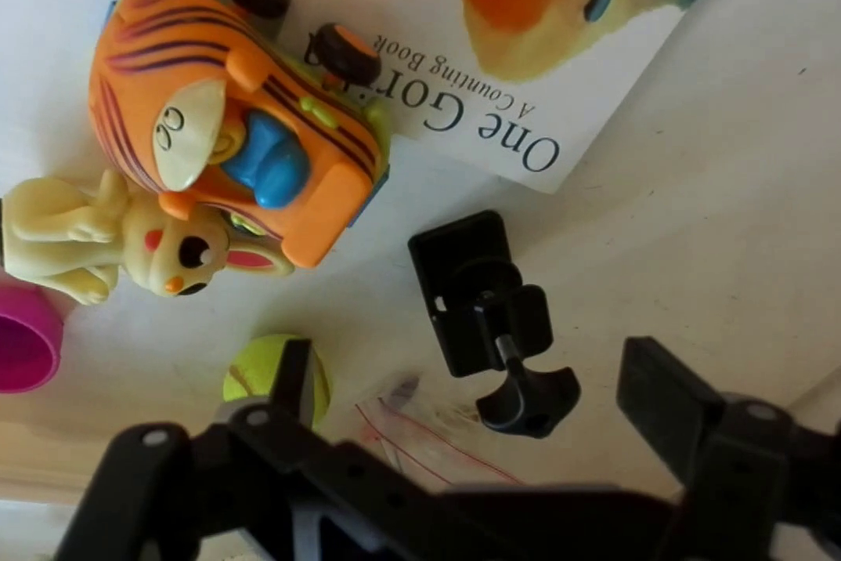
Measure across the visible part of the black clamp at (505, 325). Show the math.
Actual size ≈ 5.4 cm
Edges: (442, 350), (547, 310)
Apparent size = √((547 − 442)² + (350 − 310)²) = 112 px
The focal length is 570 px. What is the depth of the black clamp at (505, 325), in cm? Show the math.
Distance = focal length × actual size / apparent size = 570 × 5.4 / 112 = 27.5 cm
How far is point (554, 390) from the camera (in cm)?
23.7
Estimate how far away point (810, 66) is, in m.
0.28
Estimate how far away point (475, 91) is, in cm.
25.6
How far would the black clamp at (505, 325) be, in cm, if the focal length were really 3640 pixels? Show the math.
Distance = focal length × actual size / apparent size = 3640 × 5.4 / 112 = 175.5 cm
